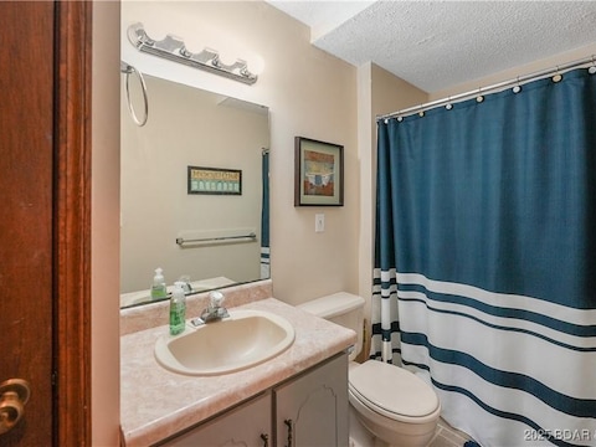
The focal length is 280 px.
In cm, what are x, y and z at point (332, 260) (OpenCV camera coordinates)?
(20, 23, 178)

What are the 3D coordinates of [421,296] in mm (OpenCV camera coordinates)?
(753, 452, 1823)

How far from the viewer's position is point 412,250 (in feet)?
6.06

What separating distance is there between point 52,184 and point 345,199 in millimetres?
1620

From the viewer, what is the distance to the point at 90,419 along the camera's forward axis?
0.45 metres

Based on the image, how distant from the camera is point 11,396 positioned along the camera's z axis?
14.7 inches

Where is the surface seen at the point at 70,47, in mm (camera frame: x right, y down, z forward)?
(-356, -273, 409)

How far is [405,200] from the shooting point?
1.86 metres

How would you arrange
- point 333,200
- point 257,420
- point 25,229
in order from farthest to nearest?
point 333,200 → point 257,420 → point 25,229

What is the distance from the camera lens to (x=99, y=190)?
445 mm

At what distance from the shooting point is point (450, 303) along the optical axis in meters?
1.70

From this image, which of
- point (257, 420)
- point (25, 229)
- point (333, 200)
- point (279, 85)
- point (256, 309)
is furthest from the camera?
point (333, 200)

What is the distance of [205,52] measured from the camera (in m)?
1.14

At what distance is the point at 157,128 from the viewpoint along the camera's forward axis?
1050 millimetres

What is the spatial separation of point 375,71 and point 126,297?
1.91 meters

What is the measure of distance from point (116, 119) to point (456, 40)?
1.82 meters

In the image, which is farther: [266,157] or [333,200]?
[333,200]

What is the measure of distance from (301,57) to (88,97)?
139 centimetres

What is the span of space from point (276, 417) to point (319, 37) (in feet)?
5.83

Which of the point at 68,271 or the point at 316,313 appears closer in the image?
the point at 68,271

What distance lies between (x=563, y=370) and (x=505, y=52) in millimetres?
1705

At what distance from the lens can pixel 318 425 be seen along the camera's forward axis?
37.2 inches
